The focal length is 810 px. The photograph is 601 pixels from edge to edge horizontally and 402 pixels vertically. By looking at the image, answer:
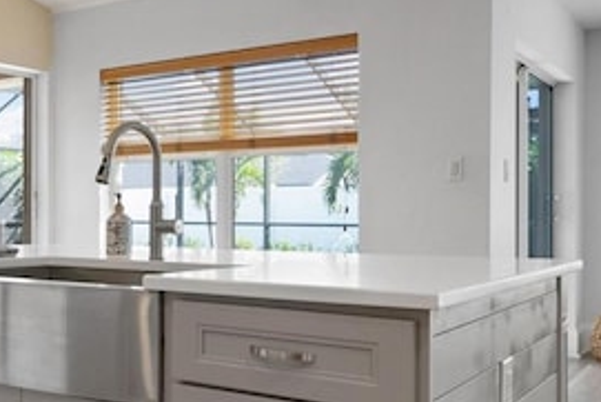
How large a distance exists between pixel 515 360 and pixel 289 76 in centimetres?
315

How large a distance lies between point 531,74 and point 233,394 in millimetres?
4463

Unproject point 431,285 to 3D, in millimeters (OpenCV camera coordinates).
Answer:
(234, 154, 1528)

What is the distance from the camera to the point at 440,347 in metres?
1.49

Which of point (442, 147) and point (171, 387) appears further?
point (442, 147)

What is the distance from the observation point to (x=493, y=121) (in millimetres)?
4124

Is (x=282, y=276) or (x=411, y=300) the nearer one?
(x=411, y=300)

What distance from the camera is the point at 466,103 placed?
418 centimetres

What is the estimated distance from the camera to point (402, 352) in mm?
1456

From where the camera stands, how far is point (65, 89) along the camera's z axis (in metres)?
5.65

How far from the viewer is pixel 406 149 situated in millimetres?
4358

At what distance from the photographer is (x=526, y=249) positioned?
215 inches

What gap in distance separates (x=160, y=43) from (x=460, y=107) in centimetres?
207

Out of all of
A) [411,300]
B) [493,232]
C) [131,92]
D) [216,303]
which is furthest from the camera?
[131,92]

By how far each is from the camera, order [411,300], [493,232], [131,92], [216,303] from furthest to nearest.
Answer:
1. [131,92]
2. [493,232]
3. [216,303]
4. [411,300]

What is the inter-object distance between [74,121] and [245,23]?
1.53 metres

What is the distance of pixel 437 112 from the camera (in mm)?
4270

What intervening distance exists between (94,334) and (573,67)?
16.4 feet

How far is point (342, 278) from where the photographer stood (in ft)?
5.45

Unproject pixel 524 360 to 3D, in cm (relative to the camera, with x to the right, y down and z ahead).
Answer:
(53, 38, 203)

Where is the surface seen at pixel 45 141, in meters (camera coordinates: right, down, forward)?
(-1.84, -0.43, 5.67)

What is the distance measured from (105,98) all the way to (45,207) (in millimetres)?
909
